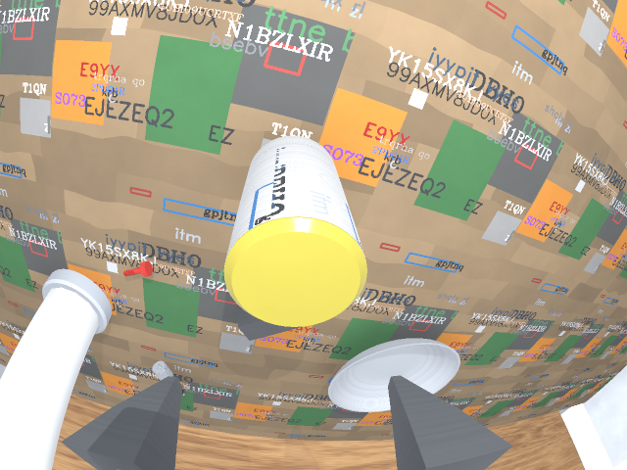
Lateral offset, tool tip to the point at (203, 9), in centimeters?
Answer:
Left 5.6 centimeters
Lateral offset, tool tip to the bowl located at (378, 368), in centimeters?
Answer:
Right 10.5 centimeters
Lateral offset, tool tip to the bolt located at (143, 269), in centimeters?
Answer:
Left 14.0 centimeters
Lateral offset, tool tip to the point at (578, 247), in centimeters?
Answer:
Right 35.8 centimeters
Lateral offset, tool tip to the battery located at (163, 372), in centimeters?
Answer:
Left 17.7 centimeters
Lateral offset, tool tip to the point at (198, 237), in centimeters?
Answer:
Left 8.3 centimeters
